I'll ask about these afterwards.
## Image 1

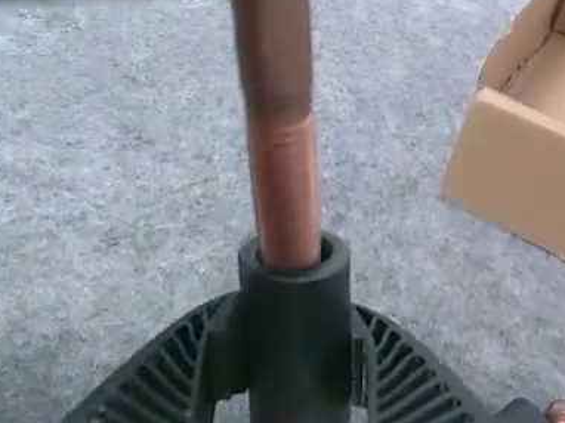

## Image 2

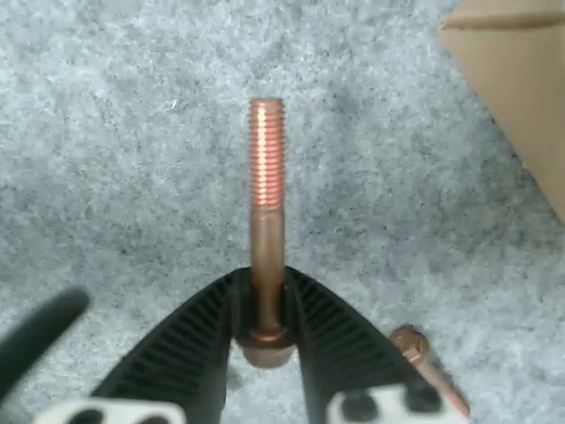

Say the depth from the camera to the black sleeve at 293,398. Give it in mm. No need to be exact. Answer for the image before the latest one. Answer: 121 mm.
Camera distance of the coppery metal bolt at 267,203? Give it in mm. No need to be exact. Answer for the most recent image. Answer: 111 mm.
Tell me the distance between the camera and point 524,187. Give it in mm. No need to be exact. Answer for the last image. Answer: 167 mm.
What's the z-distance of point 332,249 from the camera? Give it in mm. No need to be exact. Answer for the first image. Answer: 121 mm.
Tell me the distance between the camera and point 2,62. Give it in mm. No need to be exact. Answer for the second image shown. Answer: 141 mm.
